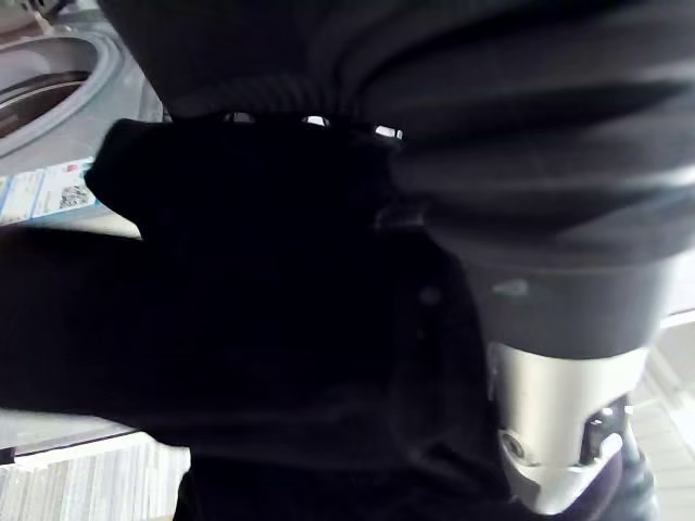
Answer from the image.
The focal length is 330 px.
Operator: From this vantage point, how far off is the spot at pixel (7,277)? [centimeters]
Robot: 11.3 cm
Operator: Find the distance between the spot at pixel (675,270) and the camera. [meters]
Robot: 0.060 m
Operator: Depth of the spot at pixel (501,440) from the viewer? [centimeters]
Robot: 9.0 cm
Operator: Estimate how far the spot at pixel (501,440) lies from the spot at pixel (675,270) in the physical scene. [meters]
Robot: 0.058 m
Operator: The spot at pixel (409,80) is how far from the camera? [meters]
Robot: 0.054 m
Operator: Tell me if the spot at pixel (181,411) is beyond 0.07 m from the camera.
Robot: yes
